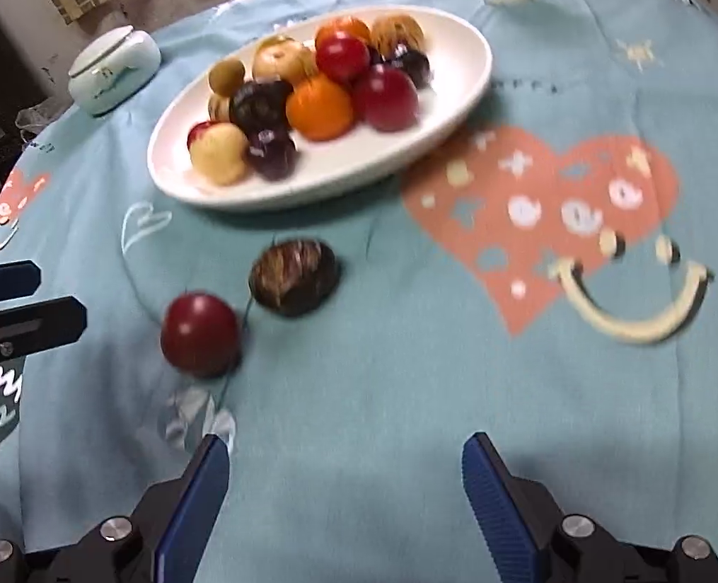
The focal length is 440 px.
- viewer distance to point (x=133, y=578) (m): 0.06
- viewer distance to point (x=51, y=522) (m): 0.17
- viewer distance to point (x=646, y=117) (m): 0.21
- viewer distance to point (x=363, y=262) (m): 0.21
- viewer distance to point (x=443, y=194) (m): 0.22
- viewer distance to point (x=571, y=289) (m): 0.18
